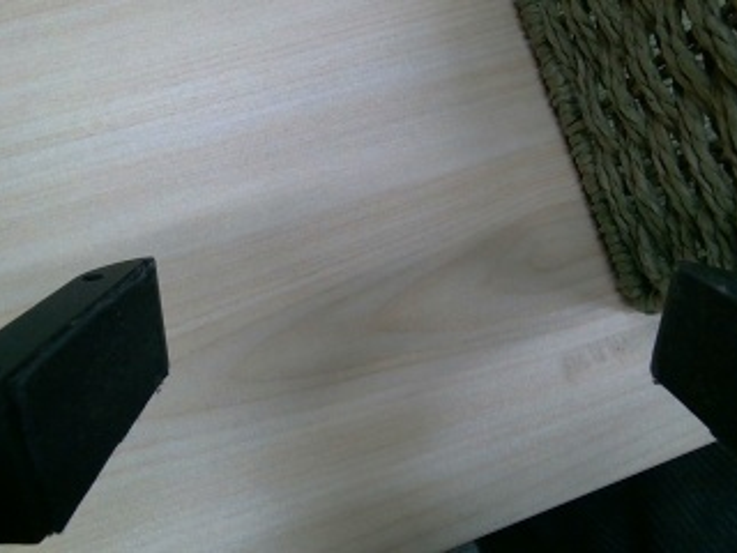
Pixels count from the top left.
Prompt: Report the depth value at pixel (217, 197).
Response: 14.7 centimetres.

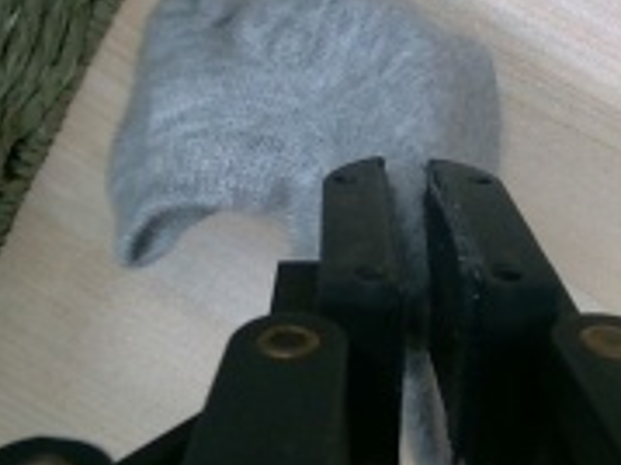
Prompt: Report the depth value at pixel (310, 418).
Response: 6.4 centimetres.

